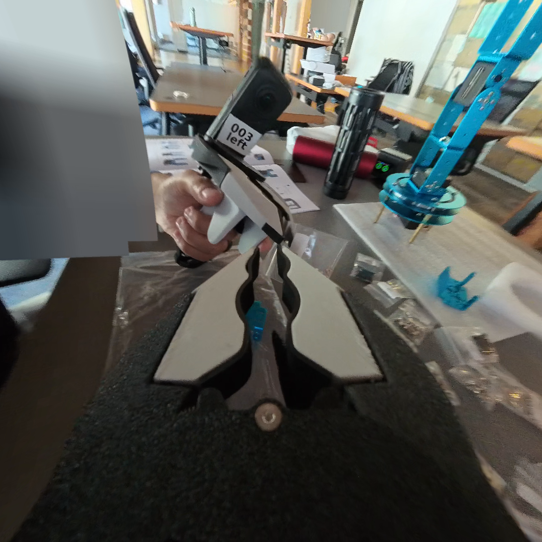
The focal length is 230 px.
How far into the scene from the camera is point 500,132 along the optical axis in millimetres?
1344

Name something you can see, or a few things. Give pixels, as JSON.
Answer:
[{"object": "printed assembly manual", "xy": [281, 187]}]

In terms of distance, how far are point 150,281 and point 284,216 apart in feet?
0.64

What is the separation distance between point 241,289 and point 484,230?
568 mm

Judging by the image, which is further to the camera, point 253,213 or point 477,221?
point 477,221

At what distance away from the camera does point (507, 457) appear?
0.18 meters

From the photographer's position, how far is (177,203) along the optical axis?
23.7 cm

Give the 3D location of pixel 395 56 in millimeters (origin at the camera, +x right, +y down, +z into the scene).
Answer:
(2504, -4319, 4569)

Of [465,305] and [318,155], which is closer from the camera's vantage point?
[465,305]

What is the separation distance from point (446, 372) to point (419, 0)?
660.9cm

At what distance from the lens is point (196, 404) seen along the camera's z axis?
6.0cm

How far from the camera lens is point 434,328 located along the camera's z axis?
270 mm

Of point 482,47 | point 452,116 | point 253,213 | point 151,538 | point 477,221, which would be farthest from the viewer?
point 477,221

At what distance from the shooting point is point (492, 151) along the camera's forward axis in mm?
3282

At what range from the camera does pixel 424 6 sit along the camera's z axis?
154.98 inches

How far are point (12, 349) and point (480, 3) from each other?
592.2cm

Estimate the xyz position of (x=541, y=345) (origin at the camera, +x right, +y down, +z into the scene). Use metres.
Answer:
(0.320, 0.088, 0.269)

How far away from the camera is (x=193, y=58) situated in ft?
14.63
